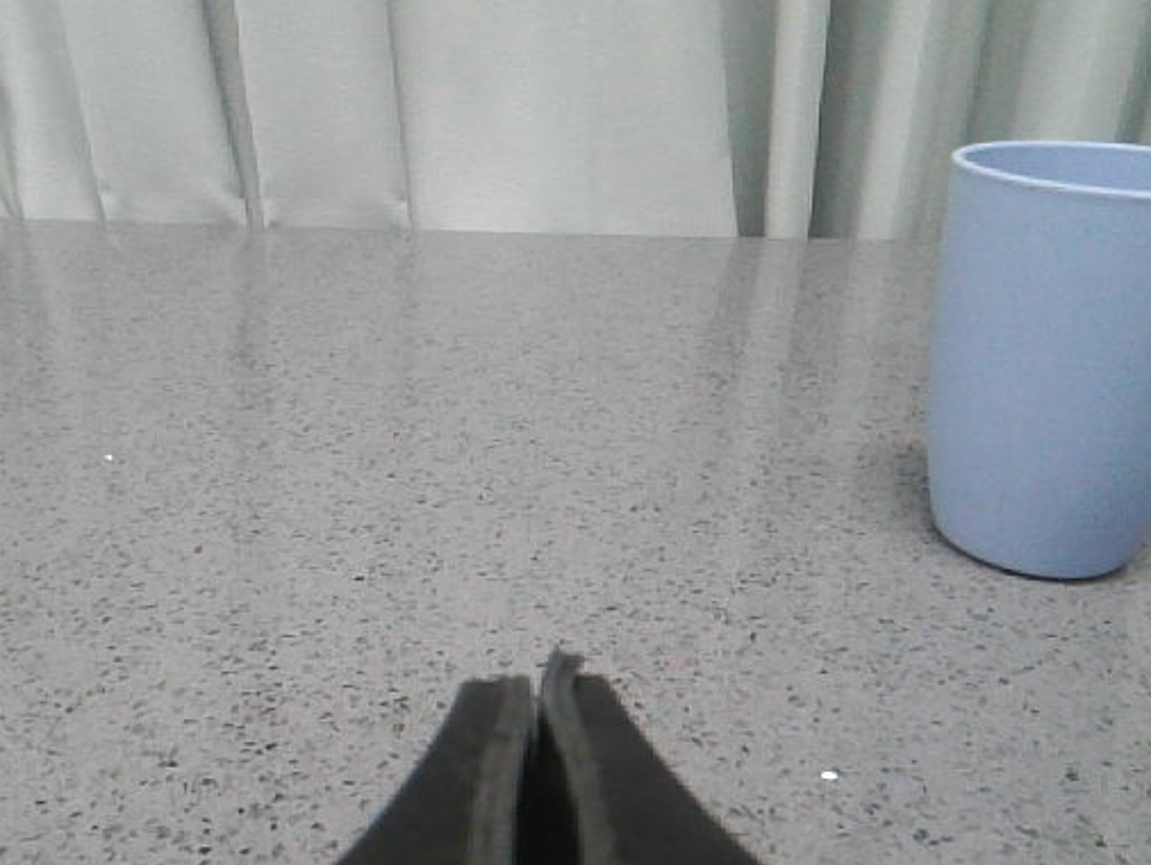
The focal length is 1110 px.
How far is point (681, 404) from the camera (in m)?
0.42
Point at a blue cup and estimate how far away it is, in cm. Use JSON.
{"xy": [1099, 262], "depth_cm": 25.6}
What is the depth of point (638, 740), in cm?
10.2
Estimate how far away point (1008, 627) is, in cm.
28.3
